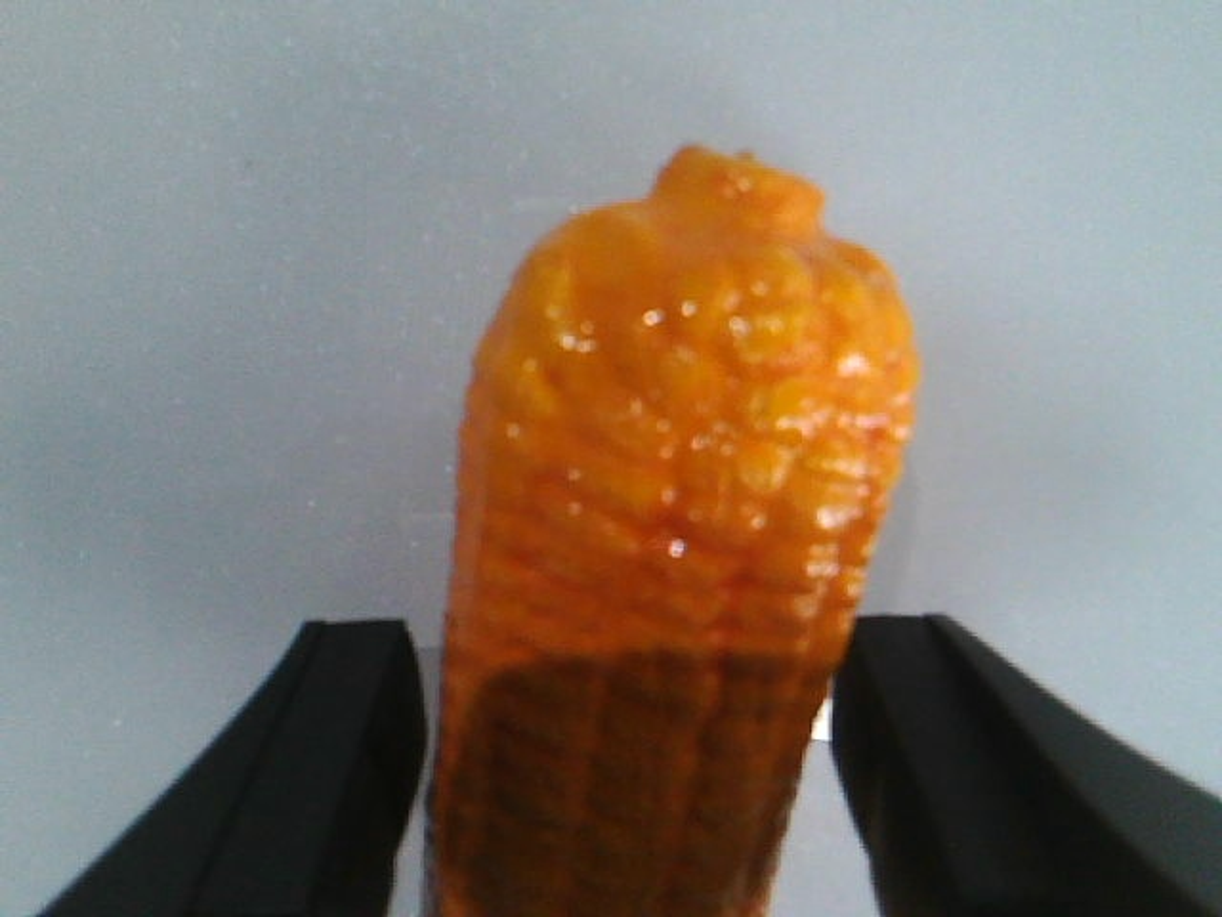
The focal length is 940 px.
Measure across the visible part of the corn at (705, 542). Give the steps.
True size ≈ 4.0 cm
Edge pixels: (457, 523), (869, 555)
Size in the image = √((869 − 457)² + (555 − 523)²) = 413 px
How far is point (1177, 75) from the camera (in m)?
0.117
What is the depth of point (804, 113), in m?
0.119
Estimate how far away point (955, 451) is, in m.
0.127
